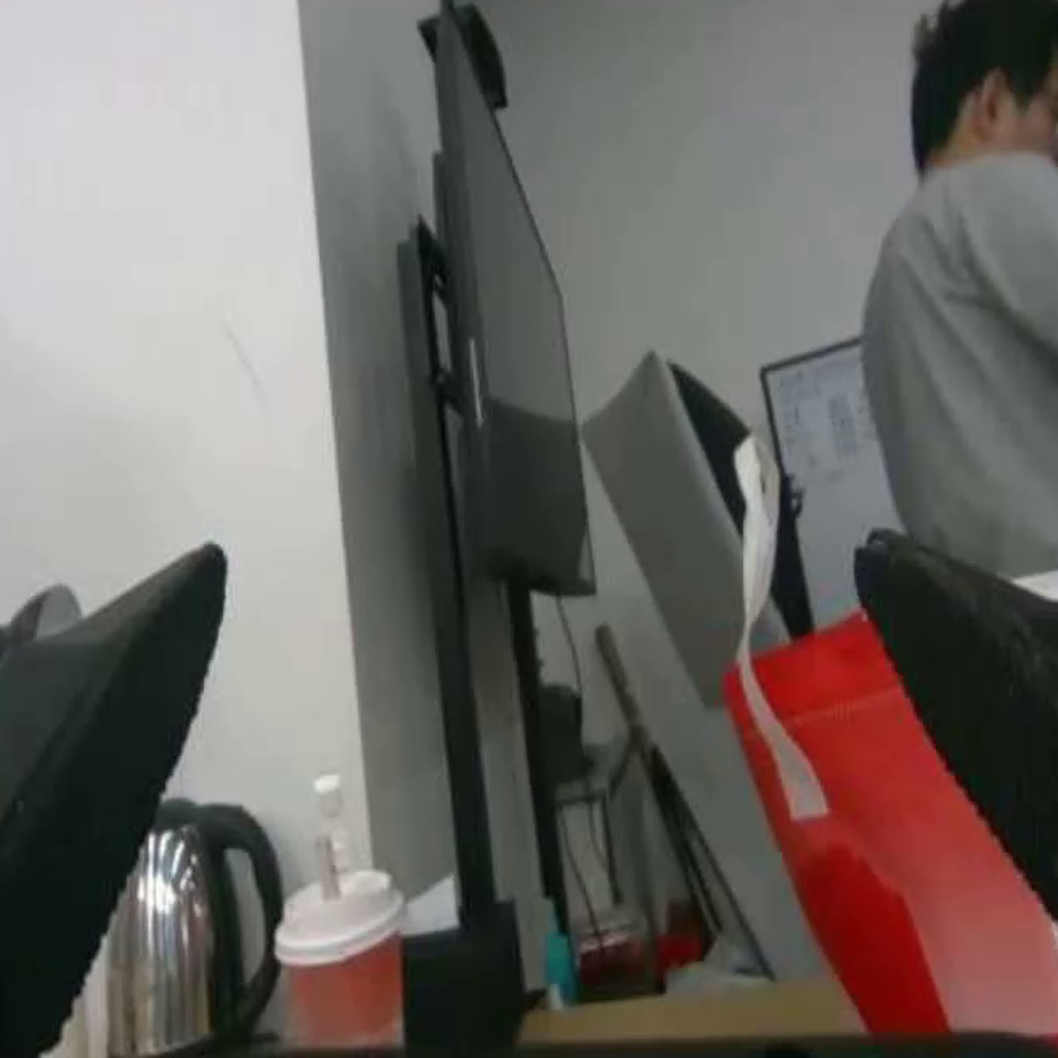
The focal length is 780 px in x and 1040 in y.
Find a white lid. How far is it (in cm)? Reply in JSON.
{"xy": [326, 931], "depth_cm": 49.6}
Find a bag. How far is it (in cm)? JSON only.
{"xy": [931, 927], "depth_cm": 33.5}
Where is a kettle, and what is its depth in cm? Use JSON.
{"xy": [177, 996], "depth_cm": 86.6}
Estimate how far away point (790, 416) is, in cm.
284.7
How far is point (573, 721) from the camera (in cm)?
206.9
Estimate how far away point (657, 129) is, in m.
3.428
